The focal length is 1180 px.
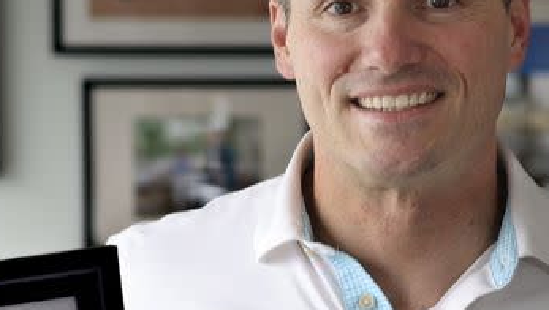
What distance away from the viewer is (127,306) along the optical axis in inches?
59.8

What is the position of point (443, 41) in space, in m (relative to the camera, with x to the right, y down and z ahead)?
(0.19, -0.13, 1.31)

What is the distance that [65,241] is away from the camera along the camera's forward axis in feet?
9.28

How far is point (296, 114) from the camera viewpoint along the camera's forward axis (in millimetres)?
2772

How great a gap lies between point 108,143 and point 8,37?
330mm

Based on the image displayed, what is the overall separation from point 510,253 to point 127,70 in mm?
1569

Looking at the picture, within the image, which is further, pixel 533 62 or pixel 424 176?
pixel 533 62

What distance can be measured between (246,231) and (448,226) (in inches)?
10.5

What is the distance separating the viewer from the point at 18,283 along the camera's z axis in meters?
1.14

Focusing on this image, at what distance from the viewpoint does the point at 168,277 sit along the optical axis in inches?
59.3

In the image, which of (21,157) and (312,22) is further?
(21,157)

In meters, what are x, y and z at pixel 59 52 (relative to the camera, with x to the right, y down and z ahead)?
(-0.49, -0.23, 2.78)

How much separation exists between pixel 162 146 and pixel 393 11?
5.08ft

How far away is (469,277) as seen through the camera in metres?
1.38

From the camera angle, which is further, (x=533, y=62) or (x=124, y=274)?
(x=533, y=62)

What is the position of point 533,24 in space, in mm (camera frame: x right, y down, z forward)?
(613, -310, 2747)

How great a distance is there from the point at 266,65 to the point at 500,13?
1.43 metres

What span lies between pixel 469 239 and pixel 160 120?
1.45m

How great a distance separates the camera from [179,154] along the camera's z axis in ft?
9.16

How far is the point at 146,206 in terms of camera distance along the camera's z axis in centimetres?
280

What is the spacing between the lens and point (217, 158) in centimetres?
279
